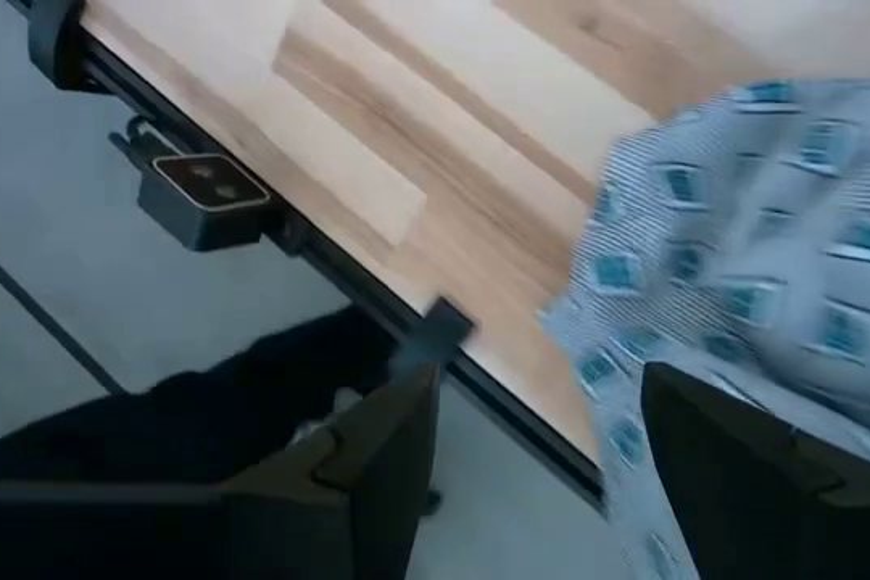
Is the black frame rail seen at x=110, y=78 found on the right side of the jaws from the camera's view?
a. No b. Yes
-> a
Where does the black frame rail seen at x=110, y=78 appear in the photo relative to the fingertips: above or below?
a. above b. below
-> a
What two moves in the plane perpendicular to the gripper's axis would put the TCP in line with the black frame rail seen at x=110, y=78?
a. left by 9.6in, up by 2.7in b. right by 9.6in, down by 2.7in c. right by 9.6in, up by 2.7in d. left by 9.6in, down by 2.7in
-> a
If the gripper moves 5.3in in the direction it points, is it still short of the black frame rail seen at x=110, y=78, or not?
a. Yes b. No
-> a
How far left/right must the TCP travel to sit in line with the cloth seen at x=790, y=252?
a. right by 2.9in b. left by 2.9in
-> a
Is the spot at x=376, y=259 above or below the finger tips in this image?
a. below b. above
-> b
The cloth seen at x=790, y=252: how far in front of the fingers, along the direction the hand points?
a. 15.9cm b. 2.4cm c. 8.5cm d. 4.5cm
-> d
